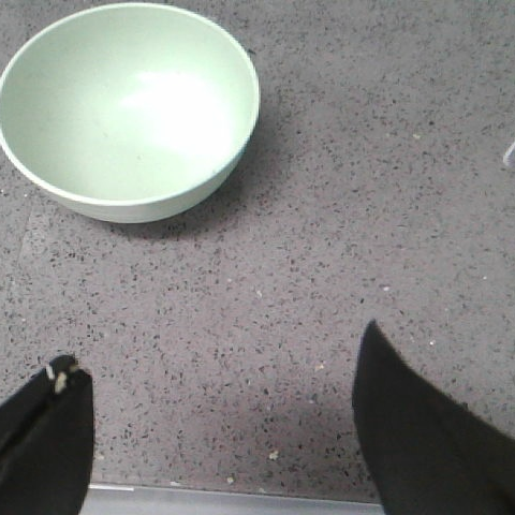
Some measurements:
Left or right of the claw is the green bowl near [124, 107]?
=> The side of the gripper that the green bowl near [124, 107] is on is the left.
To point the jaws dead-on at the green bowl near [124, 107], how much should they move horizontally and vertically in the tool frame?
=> To center the green bowl near [124, 107] on the tool axis, the gripper moves 5.4 centimetres to the left and 3.6 centimetres up.
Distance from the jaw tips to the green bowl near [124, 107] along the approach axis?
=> The fingertips would come level with the green bowl near [124, 107] after a forward move of 23.9 centimetres.
